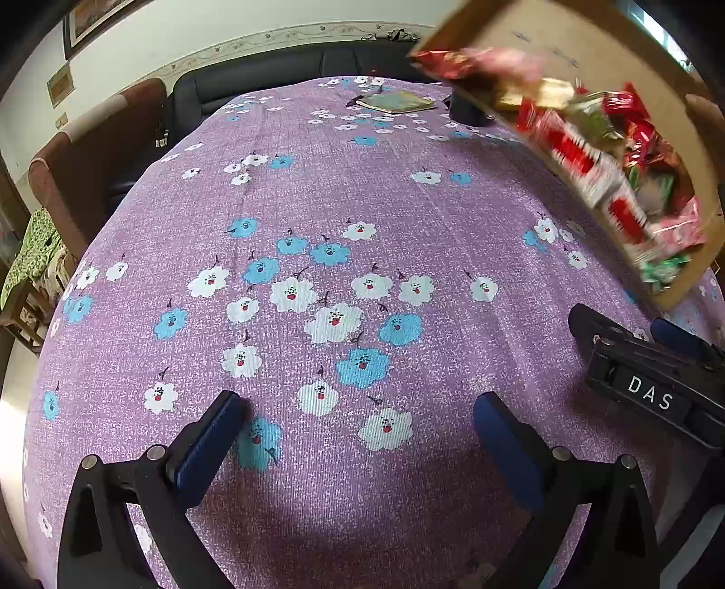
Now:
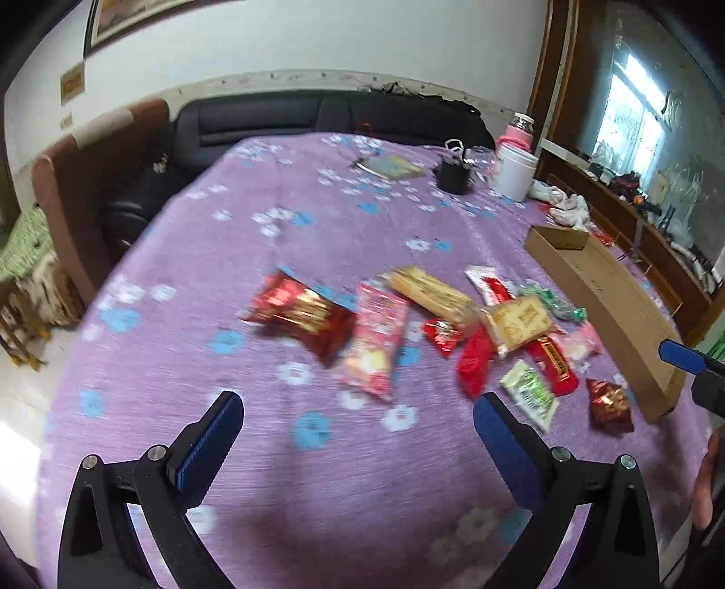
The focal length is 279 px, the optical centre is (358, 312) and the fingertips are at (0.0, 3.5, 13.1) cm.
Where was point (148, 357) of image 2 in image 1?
[97, 349]
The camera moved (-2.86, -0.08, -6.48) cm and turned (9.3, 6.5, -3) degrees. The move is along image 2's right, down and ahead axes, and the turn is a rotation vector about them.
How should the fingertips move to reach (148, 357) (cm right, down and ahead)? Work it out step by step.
Match in image 1: (97, 349)
Lens distortion: too large to triangulate
Depth ≈ 15.9 cm
Right of the camera ≈ -15.2 cm
Down from the camera ≈ 3.2 cm
From the fingertips = (right, down, depth) − fingertips = (-15.2, 3.2, 15.9) − (0.0, 3.5, 13.1) = (-15.2, -0.3, 2.8) cm
Is that point where the fingertips would close? no
